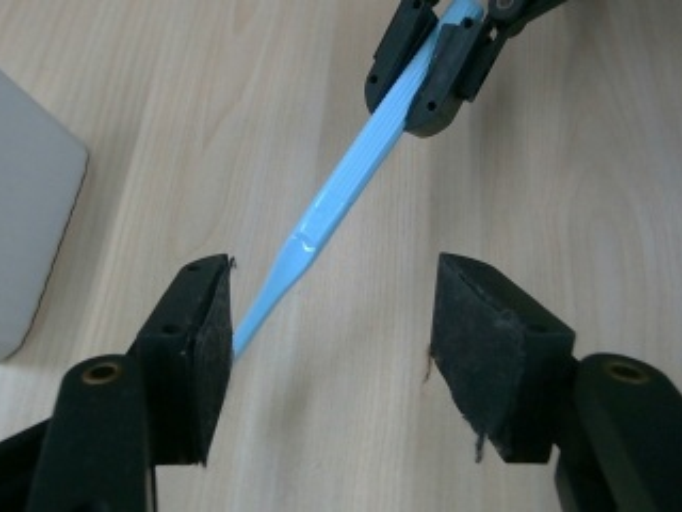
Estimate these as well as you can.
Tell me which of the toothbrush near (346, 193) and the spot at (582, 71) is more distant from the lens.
the spot at (582, 71)
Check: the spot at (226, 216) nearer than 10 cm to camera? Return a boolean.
false
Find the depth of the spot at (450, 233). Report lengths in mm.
around 216 mm
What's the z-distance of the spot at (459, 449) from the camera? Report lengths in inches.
around 7.3 in
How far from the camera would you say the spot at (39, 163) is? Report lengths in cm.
around 23.6 cm
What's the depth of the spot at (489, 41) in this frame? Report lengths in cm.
around 15.7 cm
